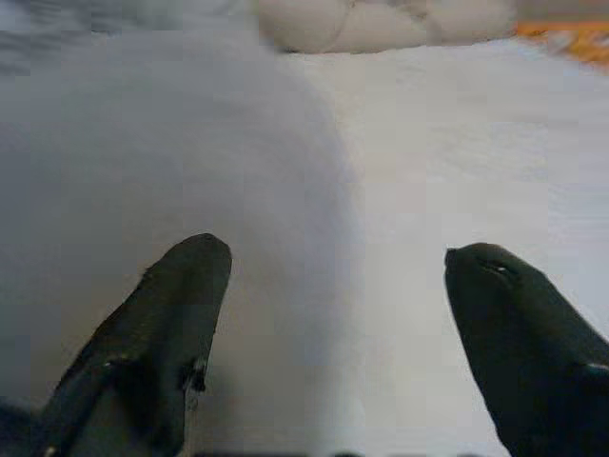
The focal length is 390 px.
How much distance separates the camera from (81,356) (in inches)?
2.39

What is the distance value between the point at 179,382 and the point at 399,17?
1118 millimetres

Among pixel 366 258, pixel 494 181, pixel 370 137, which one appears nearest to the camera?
pixel 366 258

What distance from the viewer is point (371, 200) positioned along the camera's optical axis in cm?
44.0

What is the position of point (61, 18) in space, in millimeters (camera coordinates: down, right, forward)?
(-129, -152, 236)

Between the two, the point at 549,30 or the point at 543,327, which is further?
the point at 549,30

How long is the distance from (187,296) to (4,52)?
0.679ft

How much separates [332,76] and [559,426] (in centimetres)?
84.5

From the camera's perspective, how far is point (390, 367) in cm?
27.5

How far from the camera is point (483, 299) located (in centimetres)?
8.2

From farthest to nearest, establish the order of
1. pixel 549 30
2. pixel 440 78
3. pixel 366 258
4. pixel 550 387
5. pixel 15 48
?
1. pixel 549 30
2. pixel 440 78
3. pixel 366 258
4. pixel 15 48
5. pixel 550 387

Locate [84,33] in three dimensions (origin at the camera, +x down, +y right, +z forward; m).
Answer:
(-0.126, -0.145, 0.249)

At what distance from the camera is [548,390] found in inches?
2.51

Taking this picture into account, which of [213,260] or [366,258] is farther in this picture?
[366,258]

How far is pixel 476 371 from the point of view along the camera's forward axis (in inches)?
3.33

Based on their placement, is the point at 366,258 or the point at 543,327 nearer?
the point at 543,327

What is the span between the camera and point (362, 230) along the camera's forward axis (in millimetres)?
394

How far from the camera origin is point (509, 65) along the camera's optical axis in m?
0.848

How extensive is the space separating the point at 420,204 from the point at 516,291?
37.1cm

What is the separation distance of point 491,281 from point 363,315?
0.238 meters

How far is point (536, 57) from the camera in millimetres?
871

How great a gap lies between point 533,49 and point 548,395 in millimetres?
1064

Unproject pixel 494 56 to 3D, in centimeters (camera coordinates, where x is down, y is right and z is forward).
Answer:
(-39.4, 42.2, 88.3)
